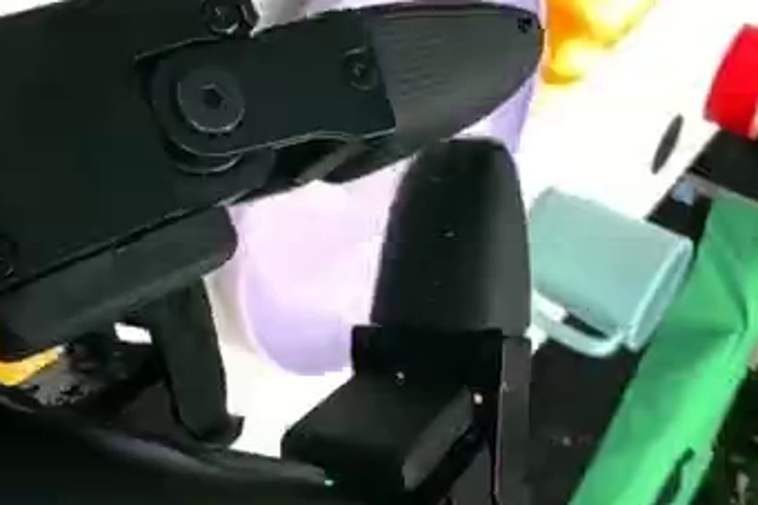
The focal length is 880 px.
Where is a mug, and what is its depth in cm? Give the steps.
Pixel: (610, 268)
Edge pixels: (569, 345), (619, 214)
Apparent span = sqrt((619 - 569)^2 + (345 - 214)^2) = 140 px
Real span: about 9.1 cm
Depth = focal length * real span / apparent span = 880 * 9.1 / 140 = 57.2 cm
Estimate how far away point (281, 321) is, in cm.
35.2
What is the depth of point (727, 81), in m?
0.80
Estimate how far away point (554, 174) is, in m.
0.57
